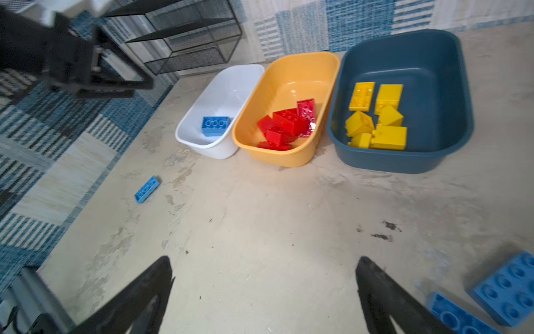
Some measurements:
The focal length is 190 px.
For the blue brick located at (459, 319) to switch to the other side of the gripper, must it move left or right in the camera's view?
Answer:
Left
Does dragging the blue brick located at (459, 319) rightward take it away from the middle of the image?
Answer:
Yes
